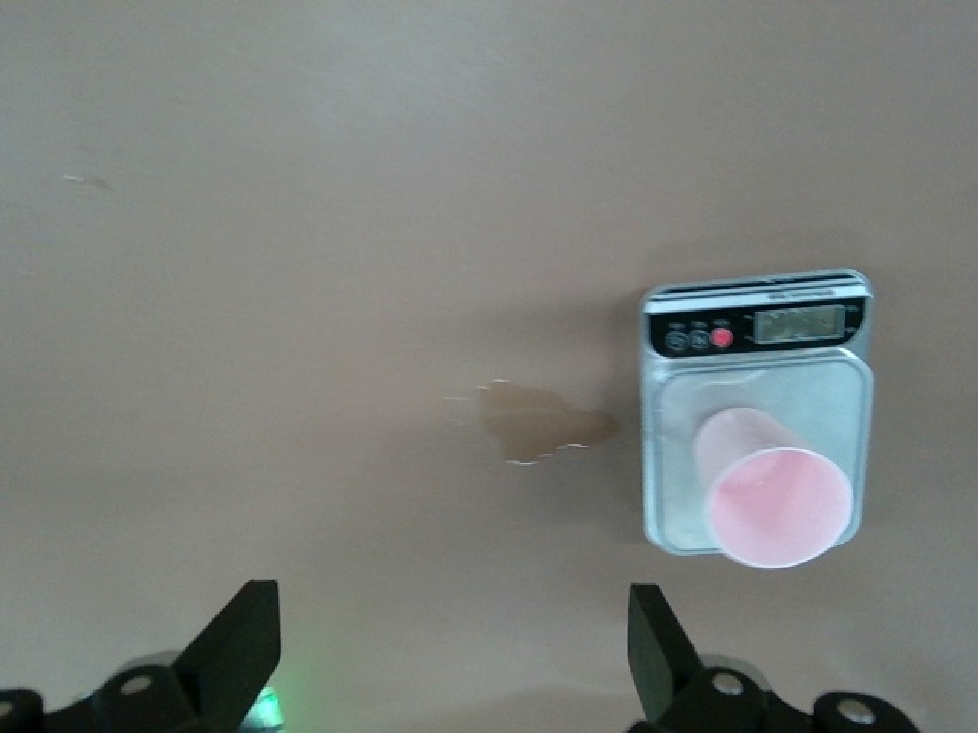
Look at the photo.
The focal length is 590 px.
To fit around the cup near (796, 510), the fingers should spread 7.4 centimeters.
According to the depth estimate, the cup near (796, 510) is 35.3 centimeters from the camera.
